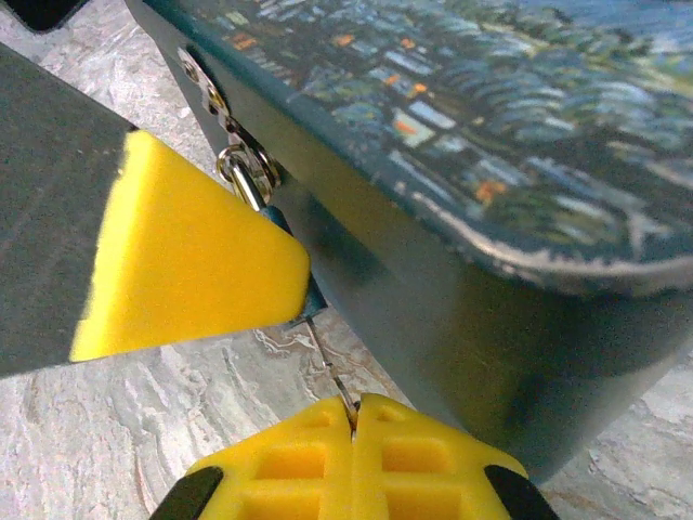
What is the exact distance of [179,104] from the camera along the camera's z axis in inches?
11.83

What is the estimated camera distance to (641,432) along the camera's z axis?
0.107 m

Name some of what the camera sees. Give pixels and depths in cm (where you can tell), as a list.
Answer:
- thin key (331,368): 14.9 cm
- padlock (312,296)

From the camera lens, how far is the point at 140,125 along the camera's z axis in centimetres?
31.2

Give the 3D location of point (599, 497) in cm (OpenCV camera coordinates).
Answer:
(6.3, 6.0, 10.5)

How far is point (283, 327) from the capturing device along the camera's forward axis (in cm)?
17.1

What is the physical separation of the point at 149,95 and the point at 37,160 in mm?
325

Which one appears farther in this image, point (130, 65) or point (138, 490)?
point (130, 65)

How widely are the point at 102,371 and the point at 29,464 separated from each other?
0.167 ft

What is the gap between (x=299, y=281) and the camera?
85 millimetres

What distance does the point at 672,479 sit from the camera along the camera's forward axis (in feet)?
0.330

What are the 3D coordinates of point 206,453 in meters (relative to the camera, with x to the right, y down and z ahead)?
(-0.054, 0.073, 0.159)

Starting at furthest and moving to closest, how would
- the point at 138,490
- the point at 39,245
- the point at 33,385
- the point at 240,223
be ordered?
1. the point at 33,385
2. the point at 138,490
3. the point at 240,223
4. the point at 39,245

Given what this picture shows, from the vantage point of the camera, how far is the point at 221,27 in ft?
0.292

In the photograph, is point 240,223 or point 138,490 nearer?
point 240,223

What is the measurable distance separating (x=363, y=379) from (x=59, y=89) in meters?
0.120

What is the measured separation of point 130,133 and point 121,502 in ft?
0.545

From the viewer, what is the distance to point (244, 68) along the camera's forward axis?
0.079 meters
